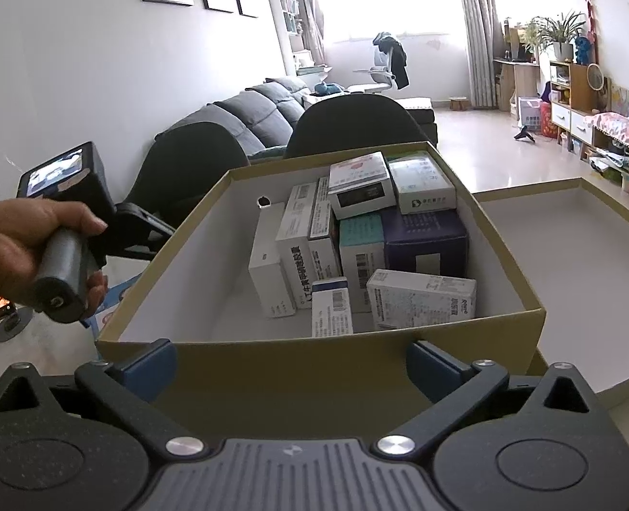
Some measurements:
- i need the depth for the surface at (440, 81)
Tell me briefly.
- 4.10 m.
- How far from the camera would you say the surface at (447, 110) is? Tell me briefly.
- 4.18 m, roughly.
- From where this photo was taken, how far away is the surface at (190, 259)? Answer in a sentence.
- I'd estimate 0.31 m.
